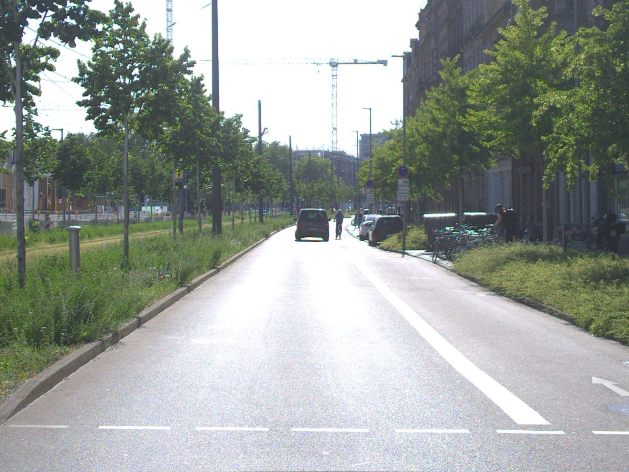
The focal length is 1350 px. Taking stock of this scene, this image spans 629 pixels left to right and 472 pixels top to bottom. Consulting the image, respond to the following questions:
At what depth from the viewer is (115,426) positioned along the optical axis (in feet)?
32.1

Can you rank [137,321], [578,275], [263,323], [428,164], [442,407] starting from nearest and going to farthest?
[442,407] < [137,321] < [263,323] < [578,275] < [428,164]

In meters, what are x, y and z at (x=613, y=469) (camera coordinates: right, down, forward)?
(1.85, 1.43, 8.32)

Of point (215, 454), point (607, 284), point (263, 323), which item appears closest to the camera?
point (215, 454)

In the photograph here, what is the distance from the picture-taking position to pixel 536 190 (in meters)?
67.8

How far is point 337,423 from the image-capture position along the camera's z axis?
999 centimetres

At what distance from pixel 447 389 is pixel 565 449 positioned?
3050 millimetres

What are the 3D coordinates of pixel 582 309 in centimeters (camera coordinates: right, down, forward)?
(407, 111, 2047)

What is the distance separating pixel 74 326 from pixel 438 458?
6.90 m

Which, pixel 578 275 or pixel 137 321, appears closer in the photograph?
pixel 137 321

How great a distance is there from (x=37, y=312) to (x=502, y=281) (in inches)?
605

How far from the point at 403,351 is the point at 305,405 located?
15.3 feet

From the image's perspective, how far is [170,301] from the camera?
2136cm

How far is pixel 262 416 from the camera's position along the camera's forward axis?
10.3 meters

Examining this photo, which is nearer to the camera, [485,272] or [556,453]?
[556,453]

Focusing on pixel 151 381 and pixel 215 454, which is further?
pixel 151 381

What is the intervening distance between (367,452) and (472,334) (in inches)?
363

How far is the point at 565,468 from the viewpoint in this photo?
27.3 ft

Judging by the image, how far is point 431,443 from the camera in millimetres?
9187

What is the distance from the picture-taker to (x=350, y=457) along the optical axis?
863cm

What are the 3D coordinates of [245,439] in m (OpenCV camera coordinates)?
(-0.47, 1.39, 9.28)

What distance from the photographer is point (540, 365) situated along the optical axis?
1431 centimetres

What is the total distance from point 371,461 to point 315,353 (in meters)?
6.71
